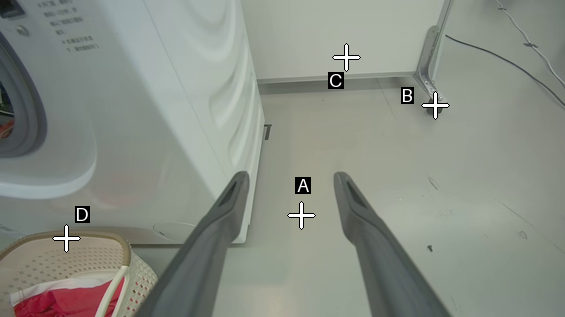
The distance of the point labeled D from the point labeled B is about 106.3 centimeters.
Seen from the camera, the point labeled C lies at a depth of 79.3 centimeters.
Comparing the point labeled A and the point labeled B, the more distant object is the point labeled B.
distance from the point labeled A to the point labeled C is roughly 61.8 centimeters
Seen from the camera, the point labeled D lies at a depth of 41.5 centimeters.
